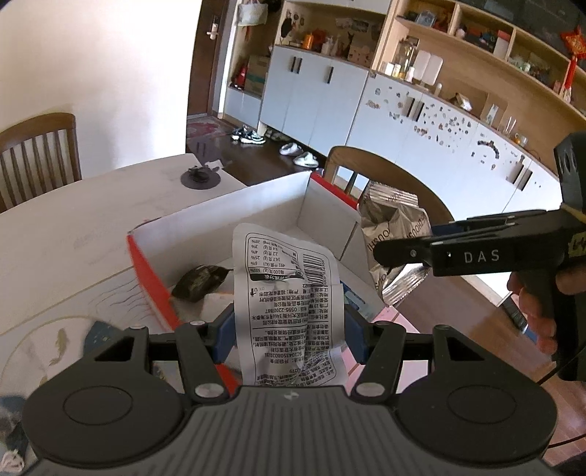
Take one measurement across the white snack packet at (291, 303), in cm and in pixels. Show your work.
Physical span ≈ 5.9 cm
Opposite edges: (234, 306), (343, 302)
Apparent span = √((343 − 234)² + (306 − 302)²) = 109 px
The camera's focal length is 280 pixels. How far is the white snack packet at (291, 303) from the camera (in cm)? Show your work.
Depth = focal length × physical span / apparent span = 280 × 5.9 / 109 = 15.2 cm
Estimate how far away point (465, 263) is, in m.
0.119
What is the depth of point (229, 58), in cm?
240.9
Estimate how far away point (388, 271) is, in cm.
17.5
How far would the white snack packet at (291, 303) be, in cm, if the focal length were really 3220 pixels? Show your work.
Depth = focal length × physical span / apparent span = 3220 × 5.9 / 109 = 174.3 cm
